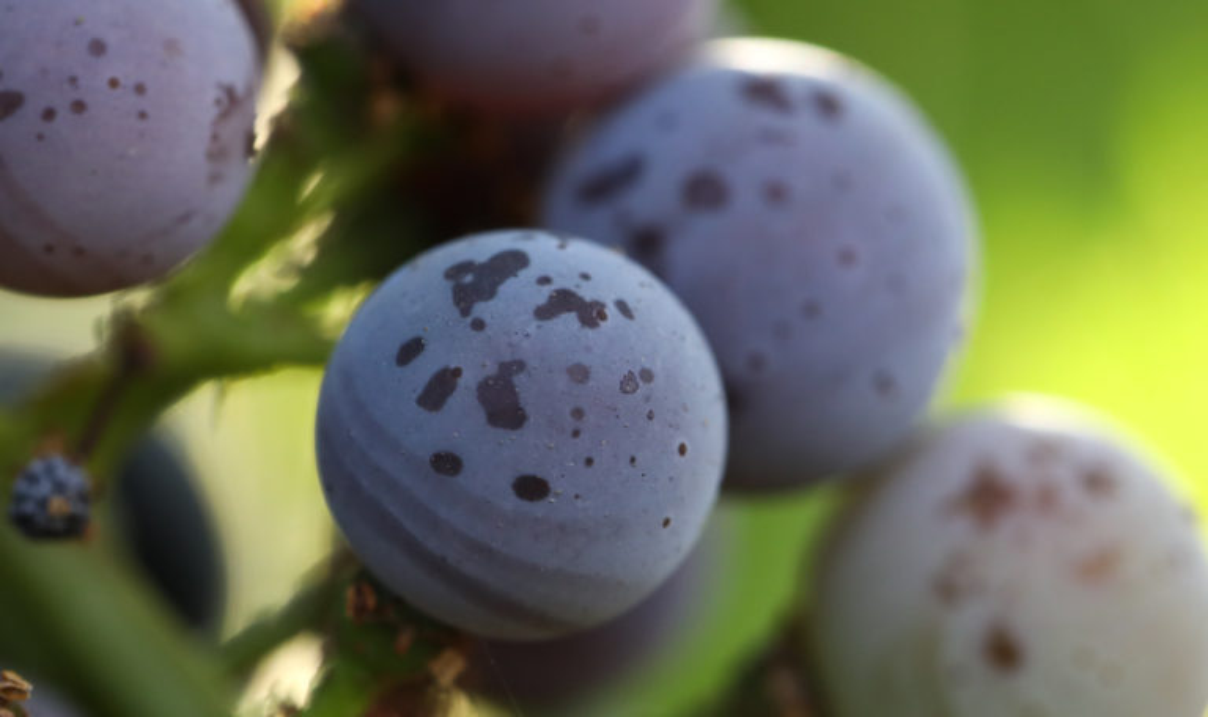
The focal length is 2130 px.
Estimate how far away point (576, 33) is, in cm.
7.3
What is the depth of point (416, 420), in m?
0.057
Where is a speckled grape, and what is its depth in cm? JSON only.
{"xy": [790, 244], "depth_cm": 7.0}
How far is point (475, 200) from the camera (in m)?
0.081
